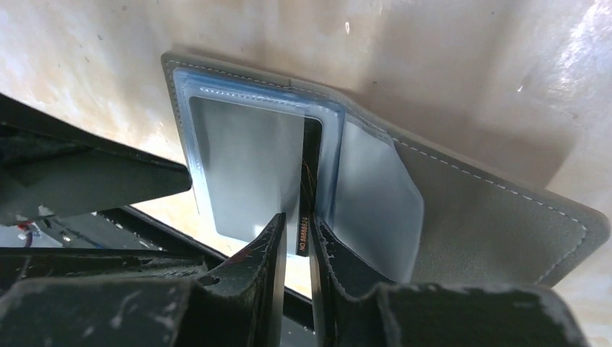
- How far away from the viewer does the card holder at column 491, row 217 sit?
- About 10.3 centimetres.
- How far away from the viewer does the spot at column 525, row 55 sit?
- About 8.1 centimetres.
- How far away from the viewer does the spot at column 438, row 276 sit?
- About 12.1 centimetres.
- How far away from the viewer does the spot at column 368, row 95 sit?
- About 10.7 centimetres.
- How far away from the viewer does the spot at column 373, row 214 sit?
- About 12.0 centimetres.
- How far away from the viewer does the spot at column 45, row 164 sit?
- About 10.7 centimetres.
